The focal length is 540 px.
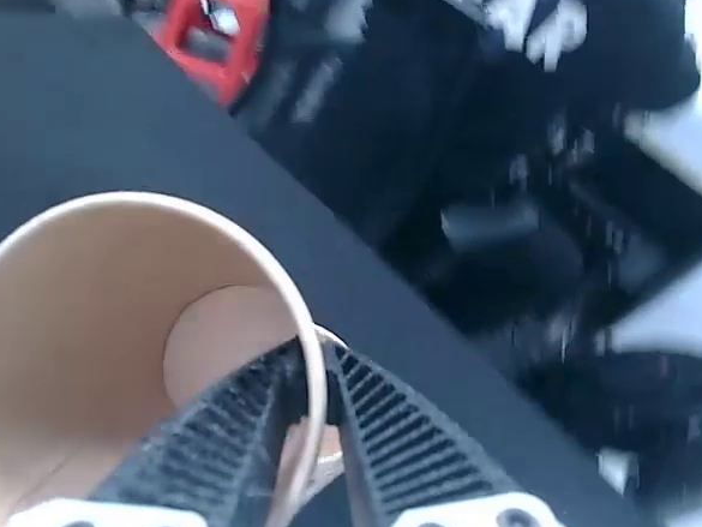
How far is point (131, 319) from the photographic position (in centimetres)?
17.5

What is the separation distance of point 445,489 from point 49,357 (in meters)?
0.119

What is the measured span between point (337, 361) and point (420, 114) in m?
0.686

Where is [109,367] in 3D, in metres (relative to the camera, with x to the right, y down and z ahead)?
(-0.076, 0.033, 0.172)

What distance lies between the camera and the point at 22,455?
0.141 meters

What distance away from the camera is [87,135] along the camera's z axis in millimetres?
509

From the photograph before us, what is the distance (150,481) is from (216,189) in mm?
470

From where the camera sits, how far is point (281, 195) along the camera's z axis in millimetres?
564

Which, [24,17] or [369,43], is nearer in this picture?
[24,17]

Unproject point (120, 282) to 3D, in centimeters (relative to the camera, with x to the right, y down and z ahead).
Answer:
(-6.9, 0.6, 16.2)

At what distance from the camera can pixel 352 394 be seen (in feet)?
0.362

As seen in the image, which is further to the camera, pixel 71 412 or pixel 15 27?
pixel 15 27

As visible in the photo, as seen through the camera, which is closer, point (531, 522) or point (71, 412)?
point (531, 522)

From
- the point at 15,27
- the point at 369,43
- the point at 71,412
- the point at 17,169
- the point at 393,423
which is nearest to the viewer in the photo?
the point at 393,423

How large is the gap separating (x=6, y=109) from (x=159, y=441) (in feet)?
1.695

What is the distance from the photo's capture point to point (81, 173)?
48.0 cm

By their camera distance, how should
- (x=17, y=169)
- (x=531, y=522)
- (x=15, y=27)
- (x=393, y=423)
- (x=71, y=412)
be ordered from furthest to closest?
1. (x=15, y=27)
2. (x=17, y=169)
3. (x=71, y=412)
4. (x=393, y=423)
5. (x=531, y=522)

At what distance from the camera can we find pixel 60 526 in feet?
0.237

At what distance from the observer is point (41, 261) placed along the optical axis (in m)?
0.139

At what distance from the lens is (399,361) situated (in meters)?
0.493

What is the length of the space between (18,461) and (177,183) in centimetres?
40.5

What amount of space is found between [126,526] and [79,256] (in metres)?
0.093

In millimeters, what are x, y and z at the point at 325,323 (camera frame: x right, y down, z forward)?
(-23, 54, 486)
